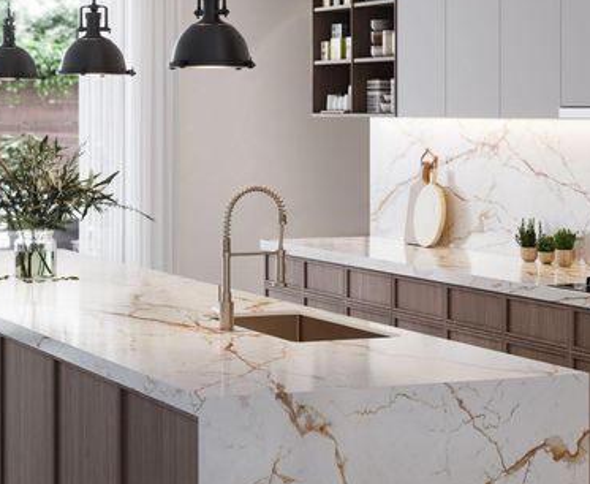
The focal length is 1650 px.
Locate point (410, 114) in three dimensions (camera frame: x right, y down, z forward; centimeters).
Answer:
(57, -63, 816)

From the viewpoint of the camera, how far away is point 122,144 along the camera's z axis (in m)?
10.7

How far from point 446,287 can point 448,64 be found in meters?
1.22

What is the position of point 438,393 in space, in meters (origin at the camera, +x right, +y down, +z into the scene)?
(0.37, 0.39, 4.18)

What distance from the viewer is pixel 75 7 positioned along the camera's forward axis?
1407 cm

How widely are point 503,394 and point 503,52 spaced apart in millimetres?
3370

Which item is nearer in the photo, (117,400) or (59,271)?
(117,400)

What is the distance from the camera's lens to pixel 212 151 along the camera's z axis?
10796mm

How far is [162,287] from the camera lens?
20.8 feet

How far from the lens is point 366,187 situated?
11097 millimetres

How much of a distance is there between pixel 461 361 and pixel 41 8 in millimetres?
10351

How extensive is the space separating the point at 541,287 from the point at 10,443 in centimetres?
219

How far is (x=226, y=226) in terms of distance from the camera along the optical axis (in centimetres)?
510

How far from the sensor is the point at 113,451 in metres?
4.60

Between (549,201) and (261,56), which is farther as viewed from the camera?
(261,56)

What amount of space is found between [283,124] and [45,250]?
4.53m

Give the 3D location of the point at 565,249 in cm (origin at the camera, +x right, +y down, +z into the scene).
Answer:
(120, 3, 725)

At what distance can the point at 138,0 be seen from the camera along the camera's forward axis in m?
10.6

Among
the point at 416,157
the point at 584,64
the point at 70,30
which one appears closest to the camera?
the point at 584,64

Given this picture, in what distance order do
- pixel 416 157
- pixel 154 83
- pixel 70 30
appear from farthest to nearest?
pixel 70 30 > pixel 154 83 > pixel 416 157

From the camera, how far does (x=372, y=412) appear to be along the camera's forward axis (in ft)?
13.5

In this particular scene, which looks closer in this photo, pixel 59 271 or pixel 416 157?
pixel 59 271

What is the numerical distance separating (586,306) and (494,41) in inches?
66.8
